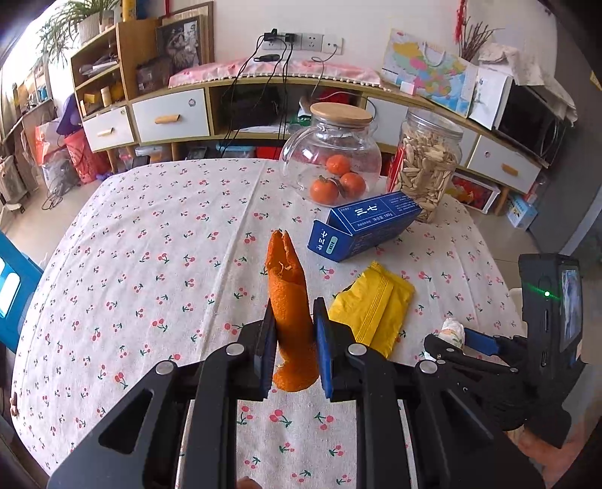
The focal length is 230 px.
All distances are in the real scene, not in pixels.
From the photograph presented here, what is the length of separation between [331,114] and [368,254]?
18.0 cm

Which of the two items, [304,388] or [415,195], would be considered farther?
[415,195]

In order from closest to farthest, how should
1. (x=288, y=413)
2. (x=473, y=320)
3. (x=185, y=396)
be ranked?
(x=185, y=396) → (x=288, y=413) → (x=473, y=320)

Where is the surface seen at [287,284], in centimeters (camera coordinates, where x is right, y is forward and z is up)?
(-0.4, 10.5, -1.6)

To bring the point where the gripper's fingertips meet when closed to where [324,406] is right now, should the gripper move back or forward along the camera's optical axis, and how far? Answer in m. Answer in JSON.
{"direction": "forward", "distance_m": 0.030}

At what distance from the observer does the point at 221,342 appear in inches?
7.50

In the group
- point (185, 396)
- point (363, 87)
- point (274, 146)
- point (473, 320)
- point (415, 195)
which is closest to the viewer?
point (185, 396)

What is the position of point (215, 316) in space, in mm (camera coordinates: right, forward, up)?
(-78, 206, -64)

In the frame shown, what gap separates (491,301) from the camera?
8.90 inches

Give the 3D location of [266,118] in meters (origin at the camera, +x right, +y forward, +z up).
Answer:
(-0.111, 0.771, 0.493)

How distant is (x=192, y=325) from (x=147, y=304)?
2.45 inches

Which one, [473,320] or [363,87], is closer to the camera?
[473,320]

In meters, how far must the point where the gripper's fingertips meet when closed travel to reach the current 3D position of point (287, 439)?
0.119

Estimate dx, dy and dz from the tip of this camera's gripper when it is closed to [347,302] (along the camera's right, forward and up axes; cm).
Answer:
(4.9, 8.5, -1.6)

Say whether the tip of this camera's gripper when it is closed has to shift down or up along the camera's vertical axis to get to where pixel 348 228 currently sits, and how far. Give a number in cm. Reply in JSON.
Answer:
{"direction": "up", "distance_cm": 5.5}

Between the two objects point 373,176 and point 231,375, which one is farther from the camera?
point 373,176

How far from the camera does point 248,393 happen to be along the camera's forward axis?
6.5 centimetres

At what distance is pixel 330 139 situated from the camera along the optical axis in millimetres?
268

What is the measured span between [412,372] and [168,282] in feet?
0.796

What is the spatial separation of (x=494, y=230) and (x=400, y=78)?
0.818 m

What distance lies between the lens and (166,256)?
0.249 metres

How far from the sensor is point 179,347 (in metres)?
0.182

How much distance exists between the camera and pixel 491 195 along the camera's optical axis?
81.3 cm

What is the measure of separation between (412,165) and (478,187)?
35.77 inches

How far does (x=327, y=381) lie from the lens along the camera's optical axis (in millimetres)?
68

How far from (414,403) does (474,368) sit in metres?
0.104

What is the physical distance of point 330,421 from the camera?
152mm
